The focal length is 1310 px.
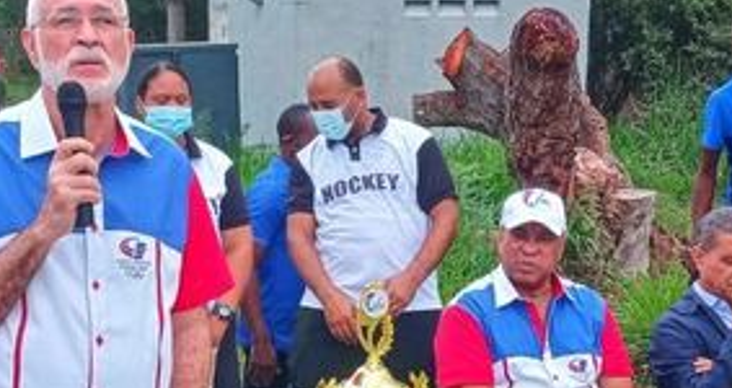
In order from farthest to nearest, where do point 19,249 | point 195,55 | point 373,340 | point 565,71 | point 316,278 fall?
1. point 195,55
2. point 565,71
3. point 316,278
4. point 373,340
5. point 19,249

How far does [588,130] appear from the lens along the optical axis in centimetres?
807

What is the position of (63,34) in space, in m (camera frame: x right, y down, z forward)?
(-0.52, -0.27, 2.22)

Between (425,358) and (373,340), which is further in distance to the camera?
(425,358)

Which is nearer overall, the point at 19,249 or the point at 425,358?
the point at 19,249

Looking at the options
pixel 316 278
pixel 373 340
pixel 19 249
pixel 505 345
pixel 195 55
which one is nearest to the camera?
pixel 19 249

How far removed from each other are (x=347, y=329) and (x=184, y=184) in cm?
189

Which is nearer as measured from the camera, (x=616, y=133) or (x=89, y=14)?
(x=89, y=14)

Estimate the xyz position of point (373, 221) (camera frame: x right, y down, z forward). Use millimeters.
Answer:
(24, 89, 4285)

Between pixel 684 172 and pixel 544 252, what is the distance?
670 cm

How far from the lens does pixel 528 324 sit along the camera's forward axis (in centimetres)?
351

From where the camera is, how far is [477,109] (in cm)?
803

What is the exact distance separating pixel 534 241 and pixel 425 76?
800cm

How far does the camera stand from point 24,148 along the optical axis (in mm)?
2215

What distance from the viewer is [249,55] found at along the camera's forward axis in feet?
39.6

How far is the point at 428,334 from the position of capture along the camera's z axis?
4387mm

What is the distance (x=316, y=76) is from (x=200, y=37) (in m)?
20.0

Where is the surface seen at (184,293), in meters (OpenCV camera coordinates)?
(-0.34, 0.19, 2.43)

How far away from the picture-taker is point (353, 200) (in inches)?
170

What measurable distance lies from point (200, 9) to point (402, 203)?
19.4 metres

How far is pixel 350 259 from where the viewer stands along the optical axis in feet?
14.1

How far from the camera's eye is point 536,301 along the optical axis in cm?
355

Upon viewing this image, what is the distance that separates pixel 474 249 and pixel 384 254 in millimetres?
3447
